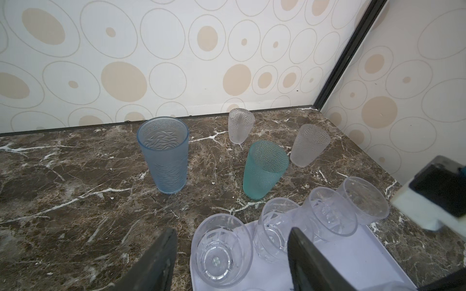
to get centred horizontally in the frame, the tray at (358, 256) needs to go left.
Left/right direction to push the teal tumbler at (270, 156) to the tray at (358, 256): right.
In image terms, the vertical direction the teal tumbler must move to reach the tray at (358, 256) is down.
